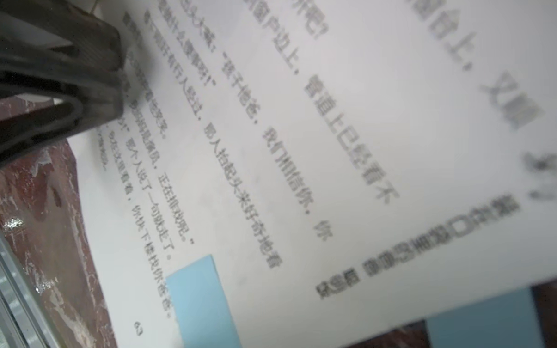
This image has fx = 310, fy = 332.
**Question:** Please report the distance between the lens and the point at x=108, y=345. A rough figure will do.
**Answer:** ~15 centimetres

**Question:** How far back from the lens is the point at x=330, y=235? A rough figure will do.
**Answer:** ~7 centimetres

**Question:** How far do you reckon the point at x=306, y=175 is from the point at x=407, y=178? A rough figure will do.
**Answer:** ~2 centimetres

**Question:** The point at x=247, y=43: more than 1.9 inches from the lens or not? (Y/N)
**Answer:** Y

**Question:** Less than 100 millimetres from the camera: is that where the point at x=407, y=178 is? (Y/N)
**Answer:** Y

